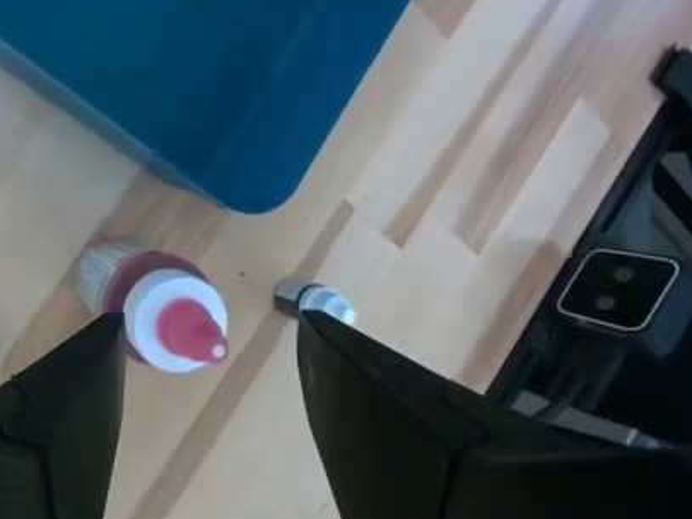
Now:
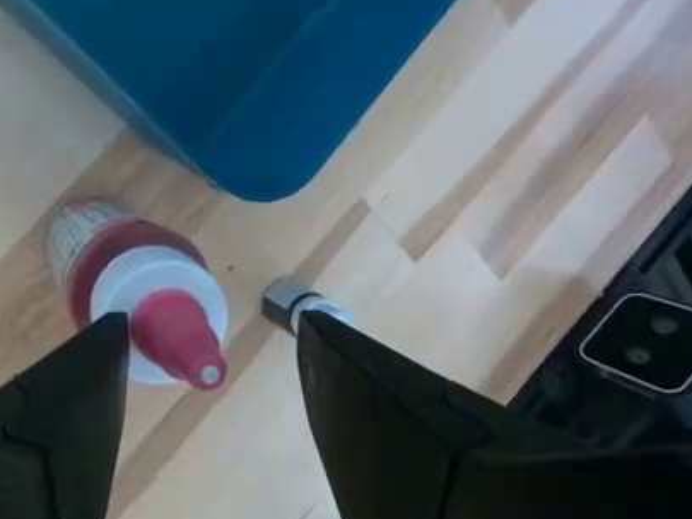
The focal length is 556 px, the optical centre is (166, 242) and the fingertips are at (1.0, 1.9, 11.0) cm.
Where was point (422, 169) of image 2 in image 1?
[393, 169]
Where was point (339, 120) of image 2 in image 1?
[313, 136]
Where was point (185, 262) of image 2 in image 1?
[192, 279]
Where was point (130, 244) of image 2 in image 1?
[146, 271]
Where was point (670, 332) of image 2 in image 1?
[628, 278]
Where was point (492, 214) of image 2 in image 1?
[461, 198]
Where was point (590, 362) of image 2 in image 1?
[568, 315]
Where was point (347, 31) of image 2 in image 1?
[308, 67]
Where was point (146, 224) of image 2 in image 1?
[155, 254]
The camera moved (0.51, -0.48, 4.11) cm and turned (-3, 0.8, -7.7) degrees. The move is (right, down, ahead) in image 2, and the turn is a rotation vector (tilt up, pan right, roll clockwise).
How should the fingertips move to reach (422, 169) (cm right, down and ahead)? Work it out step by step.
Match in image 1: (393, 169)
Lens distortion: small
Without the rotation = (393, 169) rotated by (3, -0.8, 7.7) degrees = (395, 170)
Shift in x = 395 - 422 = -27 px
Pixels from centre = 395 - 166 = 229 px
Depth = (focal length * move right - pixels from centre * move ahead) / shift = (556 * 0.51 - 229 * 4.11) / (-27) = (283.56 - 941.19) / (-27) = -657.63 / (-27) = 24.4 cm
Right of the camera = (x - centre x) * depth / focal length = (422 - 166) * 24.4 / 556 = 11.2 cm
Down from the camera = (y - centre y) * depth / focal length = (169 - 242) * 24.4 / 556 = -3.2 cm
Offset = (right, down, depth) - fingertips = (11.2, -3.2, 24.4) - (1.0, 1.9, 11.0) = (10.2, -5.1, 13.4) cm
Between the fingers? no
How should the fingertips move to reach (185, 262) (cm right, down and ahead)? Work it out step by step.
Match in image 1: (192, 279)
Lens distortion: small
Without the rotation = (192, 279) rotated by (3, -0.8, 7.7) degrees = (181, 253)
Shift in y = 253 - 262 = -9 px, too small to triangulate
Depth ~ 11.6 cm
Right of the camera = (x - centre x) * depth / focal length = (185 - 166) * 11.6 / 556 = 0.4 cm
Down from the camera = (y - centre y) * depth / focal length = (262 - 242) * 11.6 / 556 = 0.4 cm
Offset = (right, down, depth) - fingertips = (0.4, 0.4, 11.6) - (1.0, 1.9, 11.0) = (-0.6, -1.5, 0.6) cm
Between the fingers? maybe
